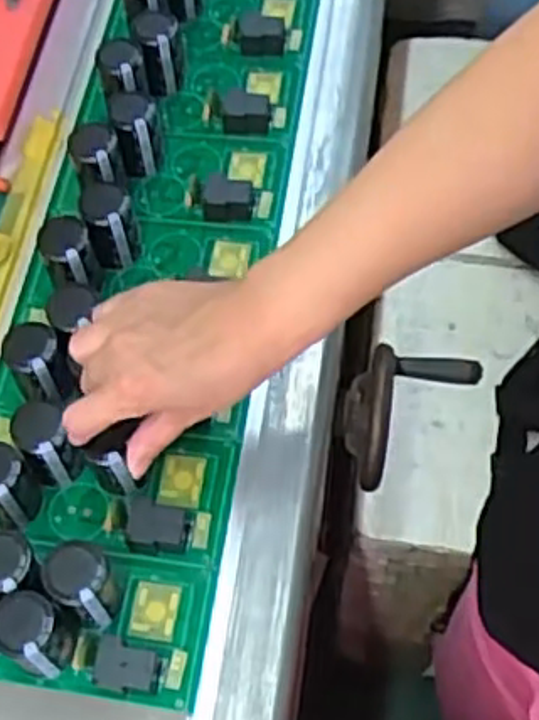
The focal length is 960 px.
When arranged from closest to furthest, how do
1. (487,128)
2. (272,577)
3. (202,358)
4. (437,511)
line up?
(487,128), (202,358), (272,577), (437,511)

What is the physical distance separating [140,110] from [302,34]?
16.3 centimetres

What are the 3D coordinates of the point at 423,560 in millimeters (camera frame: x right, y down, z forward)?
(126, 165, 799)

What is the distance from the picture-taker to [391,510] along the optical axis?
31.04 inches

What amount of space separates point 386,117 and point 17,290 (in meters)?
0.539

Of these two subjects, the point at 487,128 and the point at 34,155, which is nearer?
the point at 487,128

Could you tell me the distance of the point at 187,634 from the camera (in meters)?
0.525

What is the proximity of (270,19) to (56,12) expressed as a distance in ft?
0.524

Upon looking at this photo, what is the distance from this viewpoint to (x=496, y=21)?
104.5cm

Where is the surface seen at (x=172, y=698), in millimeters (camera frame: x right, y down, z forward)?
(-52, 180, 507)

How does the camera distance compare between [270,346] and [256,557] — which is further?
[256,557]

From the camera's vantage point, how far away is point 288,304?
468 millimetres

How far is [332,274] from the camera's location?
464mm

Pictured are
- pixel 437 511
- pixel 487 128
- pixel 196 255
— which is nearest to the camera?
pixel 487 128

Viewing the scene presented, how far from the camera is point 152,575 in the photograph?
539 mm

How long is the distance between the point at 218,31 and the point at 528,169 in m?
0.394

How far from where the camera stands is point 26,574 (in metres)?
0.492

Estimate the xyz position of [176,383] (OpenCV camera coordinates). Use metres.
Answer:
(-0.046, 0.012, 0.472)

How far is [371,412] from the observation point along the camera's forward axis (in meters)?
0.644

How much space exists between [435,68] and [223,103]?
387 mm

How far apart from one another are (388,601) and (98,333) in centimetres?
50.8

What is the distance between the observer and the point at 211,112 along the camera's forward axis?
69.3cm

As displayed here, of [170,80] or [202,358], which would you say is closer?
[202,358]
